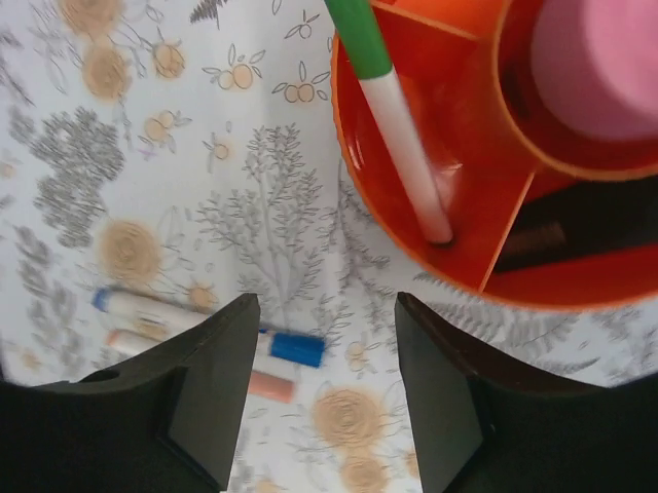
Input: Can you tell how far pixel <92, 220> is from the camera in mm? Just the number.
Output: 251
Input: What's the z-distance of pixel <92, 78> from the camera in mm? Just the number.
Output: 235
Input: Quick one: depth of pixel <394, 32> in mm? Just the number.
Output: 134
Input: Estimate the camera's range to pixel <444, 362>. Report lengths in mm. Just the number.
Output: 86
